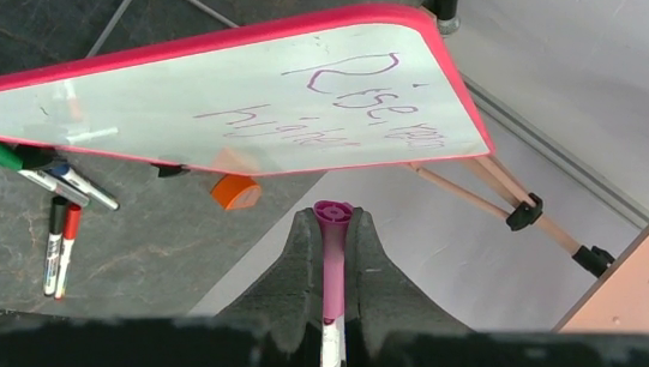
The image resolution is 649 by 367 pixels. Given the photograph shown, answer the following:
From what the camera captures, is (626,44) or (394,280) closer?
(394,280)

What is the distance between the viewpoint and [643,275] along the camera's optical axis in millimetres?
623

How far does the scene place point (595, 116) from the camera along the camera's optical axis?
79.8 centimetres

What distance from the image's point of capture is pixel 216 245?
0.800 metres

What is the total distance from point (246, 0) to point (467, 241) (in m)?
0.625

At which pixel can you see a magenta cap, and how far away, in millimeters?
(332,214), 141 millimeters

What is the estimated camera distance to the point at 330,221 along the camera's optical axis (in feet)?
0.448

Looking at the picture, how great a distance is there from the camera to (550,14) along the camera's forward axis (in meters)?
0.698

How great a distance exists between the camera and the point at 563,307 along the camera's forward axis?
0.877 m

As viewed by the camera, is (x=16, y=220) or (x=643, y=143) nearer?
(x=16, y=220)

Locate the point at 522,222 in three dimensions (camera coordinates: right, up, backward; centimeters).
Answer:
(27.4, -5.4, -71.1)

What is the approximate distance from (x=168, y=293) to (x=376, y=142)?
0.489 meters

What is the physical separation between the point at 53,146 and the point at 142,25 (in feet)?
0.368

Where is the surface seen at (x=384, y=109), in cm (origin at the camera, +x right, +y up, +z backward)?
(3.6, 4.5, -31.2)

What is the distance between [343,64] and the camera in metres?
0.222

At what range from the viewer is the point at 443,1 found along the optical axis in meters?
0.736

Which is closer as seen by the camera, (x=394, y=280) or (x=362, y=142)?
(x=394, y=280)

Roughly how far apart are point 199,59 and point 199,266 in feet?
2.121
